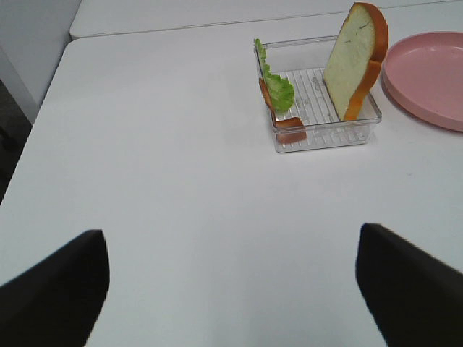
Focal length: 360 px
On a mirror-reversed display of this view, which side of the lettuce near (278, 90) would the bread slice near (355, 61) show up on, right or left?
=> Left
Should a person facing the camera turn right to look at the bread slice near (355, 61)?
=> No
